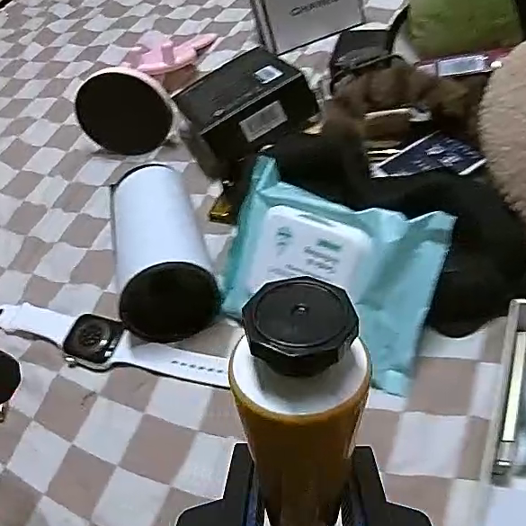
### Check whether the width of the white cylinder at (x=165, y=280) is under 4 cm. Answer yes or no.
No.

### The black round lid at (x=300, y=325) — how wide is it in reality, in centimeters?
Roughly 1.4 cm.

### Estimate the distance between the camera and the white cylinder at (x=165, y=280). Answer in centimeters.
Roughly 35.3 cm.

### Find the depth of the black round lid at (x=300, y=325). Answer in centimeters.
Roughly 7.0 cm.

